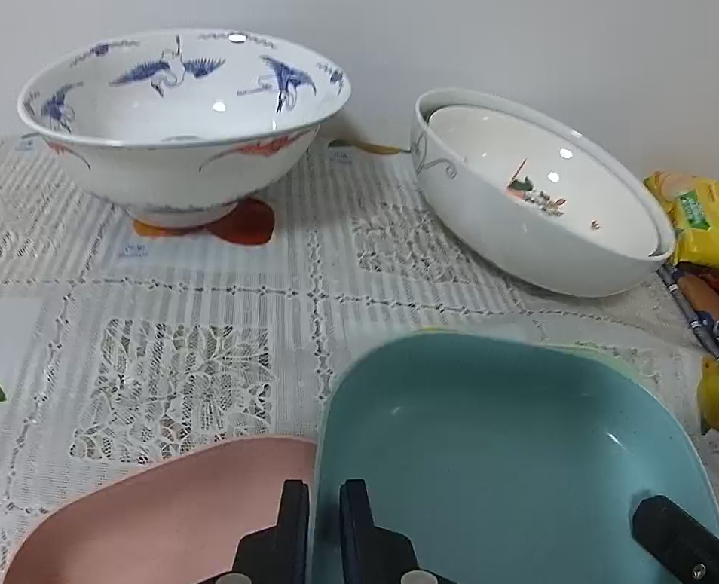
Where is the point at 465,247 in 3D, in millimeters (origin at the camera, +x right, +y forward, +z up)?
(70, 303, 31)

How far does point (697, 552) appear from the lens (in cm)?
9.9

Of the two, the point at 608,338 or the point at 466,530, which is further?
the point at 608,338

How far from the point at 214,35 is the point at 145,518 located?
301mm

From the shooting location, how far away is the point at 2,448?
0.454ft

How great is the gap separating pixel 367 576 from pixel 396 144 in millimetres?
351

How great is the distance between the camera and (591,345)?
259 millimetres

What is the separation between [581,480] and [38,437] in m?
0.214

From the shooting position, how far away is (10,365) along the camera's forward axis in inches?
6.47

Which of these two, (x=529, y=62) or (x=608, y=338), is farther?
(x=529, y=62)

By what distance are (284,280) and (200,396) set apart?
0.080m

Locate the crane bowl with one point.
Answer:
[184, 125]

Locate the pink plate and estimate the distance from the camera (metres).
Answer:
(148, 577), 0.120 metres

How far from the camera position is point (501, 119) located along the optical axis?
349mm

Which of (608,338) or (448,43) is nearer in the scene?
(608,338)

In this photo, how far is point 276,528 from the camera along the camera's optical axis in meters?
0.090

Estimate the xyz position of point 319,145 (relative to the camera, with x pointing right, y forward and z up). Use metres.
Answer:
(-0.029, 0.350, 0.115)

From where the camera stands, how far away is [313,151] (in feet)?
1.121

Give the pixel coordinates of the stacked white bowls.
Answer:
[544,215]

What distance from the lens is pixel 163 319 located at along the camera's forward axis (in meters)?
0.203
